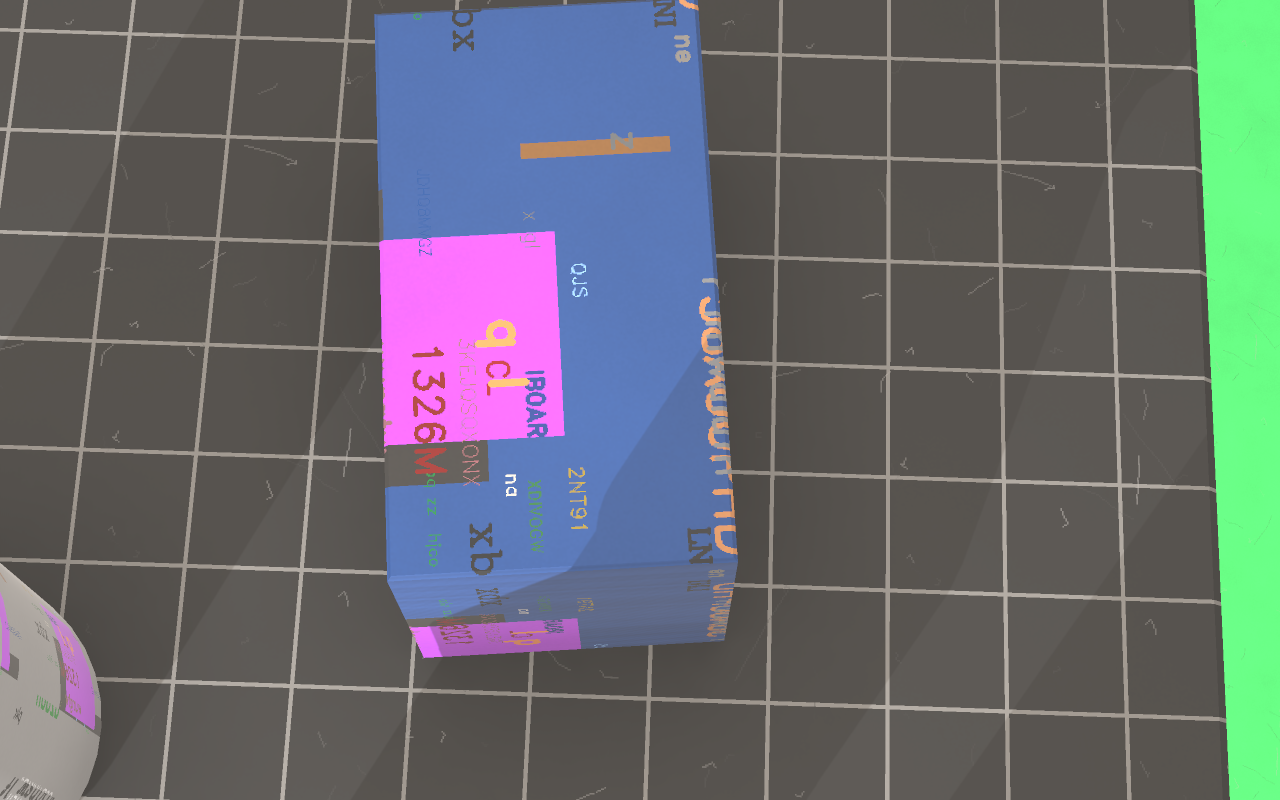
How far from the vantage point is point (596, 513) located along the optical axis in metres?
0.404

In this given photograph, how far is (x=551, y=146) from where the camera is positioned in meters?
0.426

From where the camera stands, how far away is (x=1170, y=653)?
1.541 ft

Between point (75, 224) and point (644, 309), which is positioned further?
point (75, 224)

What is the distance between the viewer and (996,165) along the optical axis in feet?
1.653

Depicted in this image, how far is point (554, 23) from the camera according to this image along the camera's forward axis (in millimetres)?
434

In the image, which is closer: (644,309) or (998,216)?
(644,309)

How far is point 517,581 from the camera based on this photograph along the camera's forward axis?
0.407 metres

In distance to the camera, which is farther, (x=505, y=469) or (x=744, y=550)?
(x=744, y=550)

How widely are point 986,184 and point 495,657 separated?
153 millimetres

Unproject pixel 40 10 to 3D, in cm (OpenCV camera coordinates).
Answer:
(-13.9, -9.0, 51.6)

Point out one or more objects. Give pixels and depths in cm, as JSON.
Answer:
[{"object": "box", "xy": [551, 330], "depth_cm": 41.5}]

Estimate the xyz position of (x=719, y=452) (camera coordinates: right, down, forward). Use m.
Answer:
(0.015, 0.010, 0.407)

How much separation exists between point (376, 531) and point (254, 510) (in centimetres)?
2.7

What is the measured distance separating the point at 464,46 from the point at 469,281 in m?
0.049

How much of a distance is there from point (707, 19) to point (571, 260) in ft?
0.386

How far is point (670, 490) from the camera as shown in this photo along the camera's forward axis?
1.330 feet

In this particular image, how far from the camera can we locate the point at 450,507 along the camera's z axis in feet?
1.326
